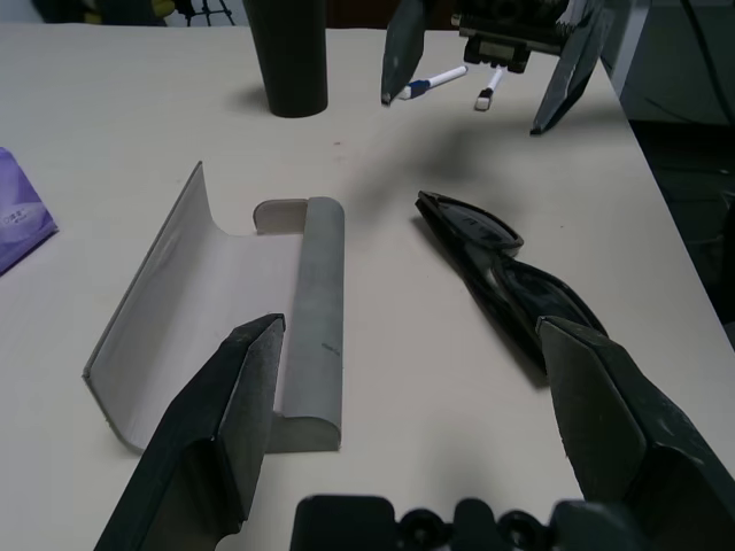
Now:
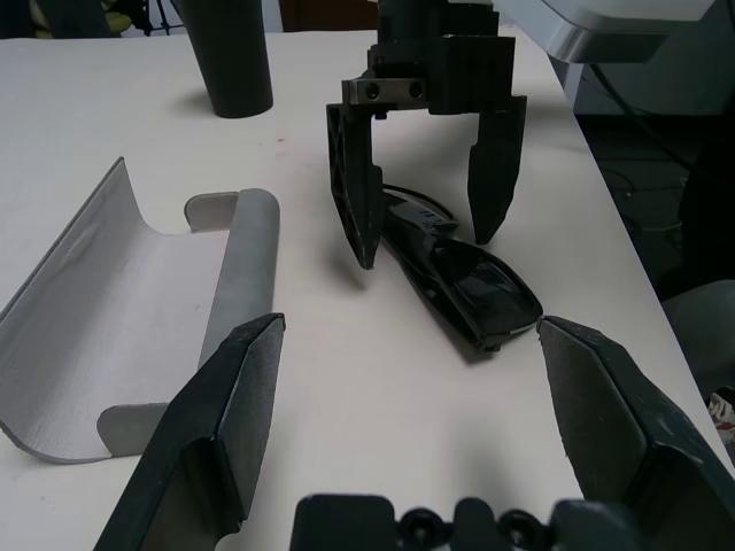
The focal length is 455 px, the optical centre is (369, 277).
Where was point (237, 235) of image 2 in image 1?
[310, 244]
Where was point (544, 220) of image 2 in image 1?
[606, 243]
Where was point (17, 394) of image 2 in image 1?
[122, 390]
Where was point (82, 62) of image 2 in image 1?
[137, 52]
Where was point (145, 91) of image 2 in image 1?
[200, 85]
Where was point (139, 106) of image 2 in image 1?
[196, 100]
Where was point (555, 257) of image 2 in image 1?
[618, 282]
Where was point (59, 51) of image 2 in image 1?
[114, 39]
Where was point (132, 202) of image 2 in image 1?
[206, 204]
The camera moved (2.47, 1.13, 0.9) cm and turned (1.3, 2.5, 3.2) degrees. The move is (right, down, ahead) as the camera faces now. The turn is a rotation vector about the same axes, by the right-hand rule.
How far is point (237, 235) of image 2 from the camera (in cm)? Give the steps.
In image 1: (310, 244)
Lens distortion: small
With the camera's turn undone = (310, 244) rotated by (-1.3, -2.5, -3.2) degrees = (288, 258)
Parallax in x = 288 − 237 = 51 px
Pixels from centre = 288 − 369 = -81 px
Depth = (focal length × move right − pixels from centre × move ahead) / parallax = (455 × 2.47 − (-81) × 0.9) / 51 = (1123.85 − (-72.9)) / 51 = 1196.75 / 51 = 23.5 cm
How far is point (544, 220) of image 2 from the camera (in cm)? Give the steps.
In image 1: (606, 243)
Lens distortion: small
With the camera's turn undone = (606, 243) rotated by (-1.3, -2.5, -3.2) degrees = (579, 242)
Parallax in x = 579 − 544 = 35 px
Pixels from centre = 579 − 369 = 210 px
Depth = (focal length × move right − pixels from centre × move ahead) / parallax = (455 × 2.47 − 210 × 0.9) / 35 = (1123.85 − 189) / 35 = 934.85 / 35 = 26.7 cm
